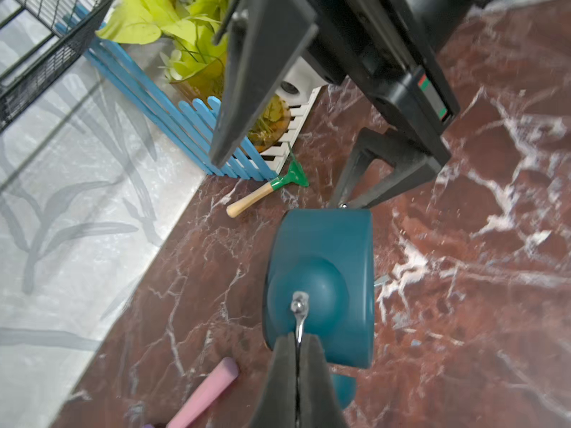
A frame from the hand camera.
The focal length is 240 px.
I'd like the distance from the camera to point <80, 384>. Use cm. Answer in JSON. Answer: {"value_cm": 42.4}
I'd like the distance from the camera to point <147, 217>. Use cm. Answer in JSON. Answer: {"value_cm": 51.3}
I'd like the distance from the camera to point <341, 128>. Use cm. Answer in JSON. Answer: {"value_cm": 43.0}
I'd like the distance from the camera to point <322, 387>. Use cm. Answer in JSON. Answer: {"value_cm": 6.8}
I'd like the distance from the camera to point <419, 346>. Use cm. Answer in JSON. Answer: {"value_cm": 23.2}
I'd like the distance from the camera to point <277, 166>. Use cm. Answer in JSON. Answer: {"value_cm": 43.4}
